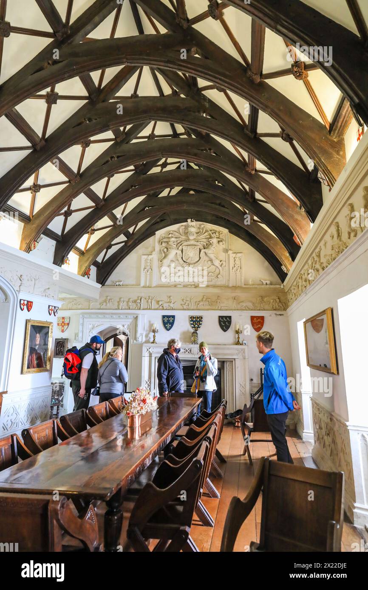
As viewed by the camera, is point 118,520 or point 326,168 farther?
point 326,168

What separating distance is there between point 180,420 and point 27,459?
1913 millimetres

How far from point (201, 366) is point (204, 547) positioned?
12.1 feet

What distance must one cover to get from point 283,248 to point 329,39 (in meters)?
5.65

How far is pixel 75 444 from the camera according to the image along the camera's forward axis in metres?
2.95

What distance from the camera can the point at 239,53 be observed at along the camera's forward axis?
412cm

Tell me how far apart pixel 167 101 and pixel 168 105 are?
8 cm

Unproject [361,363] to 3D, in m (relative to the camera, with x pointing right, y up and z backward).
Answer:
(2.11, -0.81, -3.77)

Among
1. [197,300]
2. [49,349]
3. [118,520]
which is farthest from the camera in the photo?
[197,300]

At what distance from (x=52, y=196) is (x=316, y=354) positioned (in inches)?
243

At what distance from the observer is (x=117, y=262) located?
34.4ft

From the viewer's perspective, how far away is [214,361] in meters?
6.39

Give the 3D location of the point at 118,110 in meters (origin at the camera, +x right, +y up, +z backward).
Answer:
(-1.17, 3.29, -5.63)

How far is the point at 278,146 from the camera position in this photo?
5238mm

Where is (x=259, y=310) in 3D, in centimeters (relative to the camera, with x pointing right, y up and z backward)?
(231, -49, -967)

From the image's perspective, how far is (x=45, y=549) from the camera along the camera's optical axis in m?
1.58

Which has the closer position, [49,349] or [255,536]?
[255,536]

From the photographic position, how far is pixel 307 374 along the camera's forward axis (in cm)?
732

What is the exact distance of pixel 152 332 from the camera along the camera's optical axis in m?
9.80

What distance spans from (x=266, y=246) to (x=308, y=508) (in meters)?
8.31

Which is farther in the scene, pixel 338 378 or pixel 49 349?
pixel 49 349

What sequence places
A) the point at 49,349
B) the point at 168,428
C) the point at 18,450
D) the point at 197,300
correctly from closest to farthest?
the point at 18,450
the point at 168,428
the point at 49,349
the point at 197,300

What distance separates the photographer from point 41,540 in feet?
5.16
